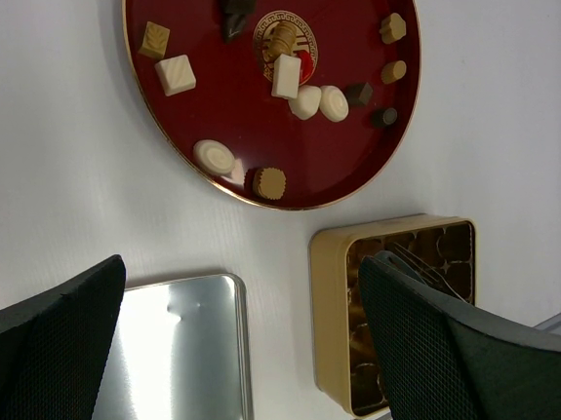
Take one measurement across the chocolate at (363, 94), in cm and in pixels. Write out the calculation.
Actual size ≈ 2.7 cm
Endpoints: (346, 97), (373, 93)
Size in the image = √((373 - 346)² + (97 - 93)²) = 27 px
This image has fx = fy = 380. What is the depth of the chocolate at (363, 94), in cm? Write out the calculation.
Depth = focal length × actual size / size in the image = 380 × 2.7 / 27 = 38.0 cm
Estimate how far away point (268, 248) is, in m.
0.37
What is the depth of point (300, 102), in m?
0.35
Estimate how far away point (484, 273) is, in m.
0.52
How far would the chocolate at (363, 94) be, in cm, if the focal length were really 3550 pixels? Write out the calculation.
Depth = focal length × actual size / size in the image = 3550 × 2.7 / 27 = 355.0 cm
